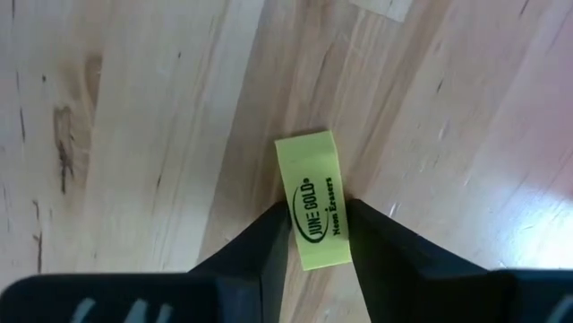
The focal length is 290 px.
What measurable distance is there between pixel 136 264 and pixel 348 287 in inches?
3.00

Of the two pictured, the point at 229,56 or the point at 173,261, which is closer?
the point at 229,56

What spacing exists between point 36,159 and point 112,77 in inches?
1.45

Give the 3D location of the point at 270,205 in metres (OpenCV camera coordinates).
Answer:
(-0.007, 0.014, 0.095)

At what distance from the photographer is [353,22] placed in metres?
0.079

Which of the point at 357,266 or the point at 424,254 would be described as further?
the point at 357,266

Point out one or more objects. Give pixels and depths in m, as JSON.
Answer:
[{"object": "small yellow-green eraser block", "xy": [312, 199], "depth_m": 0.088}]

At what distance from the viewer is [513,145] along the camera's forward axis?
3.58 inches

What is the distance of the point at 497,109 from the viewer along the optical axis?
0.087 metres

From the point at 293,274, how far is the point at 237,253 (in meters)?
0.044

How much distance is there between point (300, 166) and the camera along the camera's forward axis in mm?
85

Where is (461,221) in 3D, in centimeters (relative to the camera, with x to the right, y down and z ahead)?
(5.8, 2.0, 9.9)

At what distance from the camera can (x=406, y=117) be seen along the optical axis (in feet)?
0.286

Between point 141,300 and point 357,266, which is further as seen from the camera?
point 357,266

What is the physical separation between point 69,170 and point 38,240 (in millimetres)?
29

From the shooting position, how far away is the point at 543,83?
85 millimetres

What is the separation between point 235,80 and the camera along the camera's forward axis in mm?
83

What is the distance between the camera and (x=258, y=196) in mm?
94
